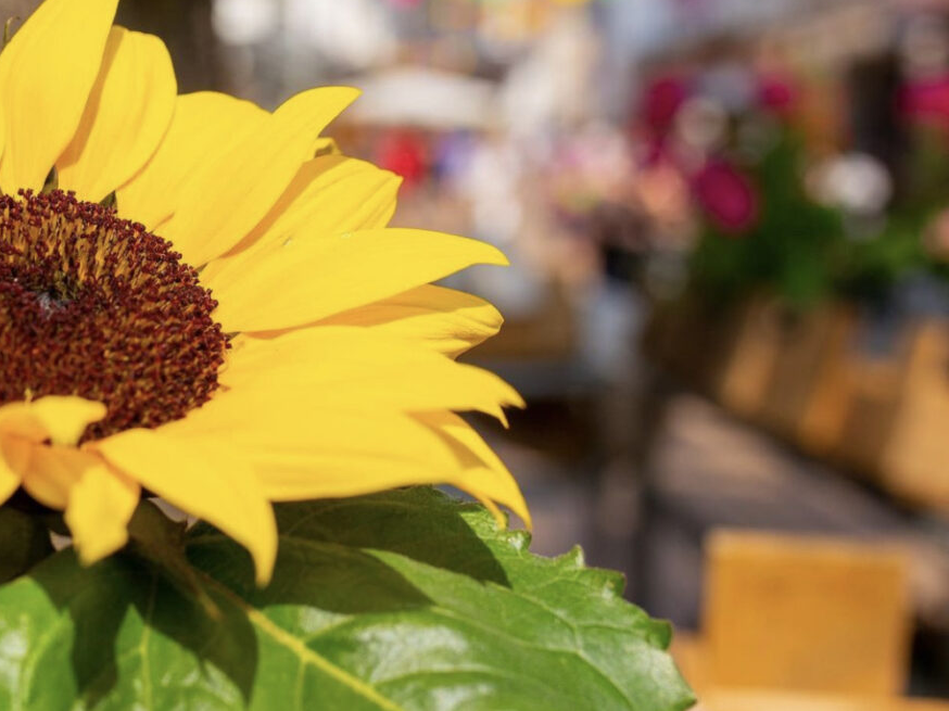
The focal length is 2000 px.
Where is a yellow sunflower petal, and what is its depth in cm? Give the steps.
Location: (324, 444)
Opposite edges: (165, 427), (460, 465)
Size in pixels = sqrt((460 - 165)^2 + (465 - 427)^2) = 297 px
Real size ≈ 5.0 cm
Distance = focal length * real size / size in pixels = 2000 * 5.0 / 297 = 33.7 cm
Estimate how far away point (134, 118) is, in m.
0.375
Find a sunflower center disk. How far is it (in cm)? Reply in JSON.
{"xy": [43, 309], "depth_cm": 35.2}
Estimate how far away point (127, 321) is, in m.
0.355
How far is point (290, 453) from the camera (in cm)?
33.6
